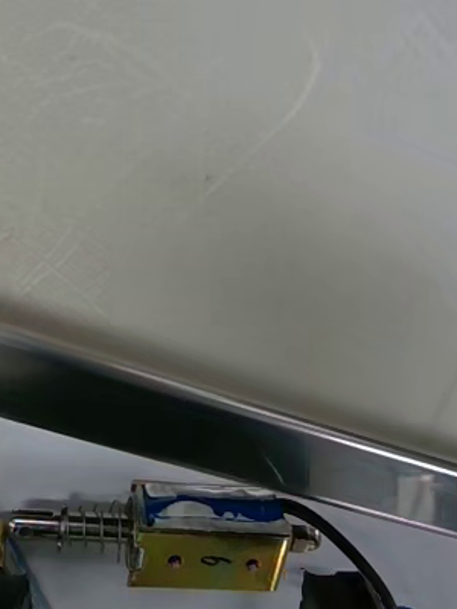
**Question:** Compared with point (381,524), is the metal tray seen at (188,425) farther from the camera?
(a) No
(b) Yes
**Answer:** (a) No

